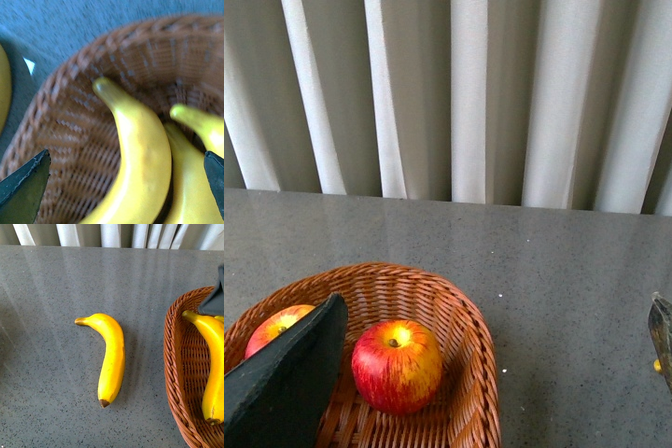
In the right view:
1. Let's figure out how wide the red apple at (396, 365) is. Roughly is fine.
7 cm
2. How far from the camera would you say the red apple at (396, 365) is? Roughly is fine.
28 cm
